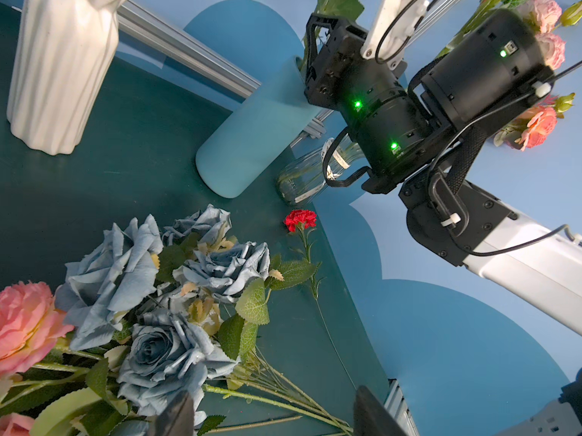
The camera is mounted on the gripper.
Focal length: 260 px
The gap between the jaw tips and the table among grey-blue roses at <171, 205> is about 313 millimeters.
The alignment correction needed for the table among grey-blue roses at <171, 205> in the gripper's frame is 142 millimeters left and 25 millimeters down.
